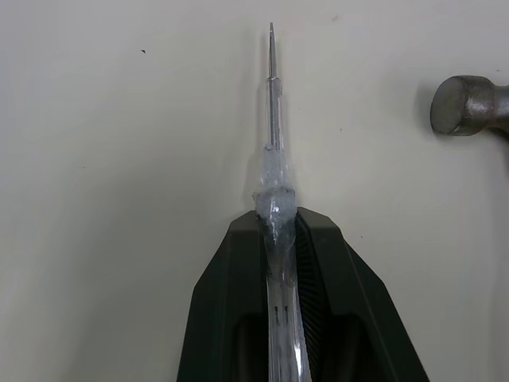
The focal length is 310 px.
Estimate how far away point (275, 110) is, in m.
0.108
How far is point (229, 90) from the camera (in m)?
0.116
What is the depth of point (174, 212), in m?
0.106
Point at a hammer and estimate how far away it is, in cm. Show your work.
Position in the image: (469, 105)
Edges: (469, 76), (469, 134)
Size in the image = 134 − 76 = 58 px
True size ≈ 2.0 cm
Distance from the camera = focal length × true size ÷ size in the image = 310 × 2.0 ÷ 58 = 10.7 cm
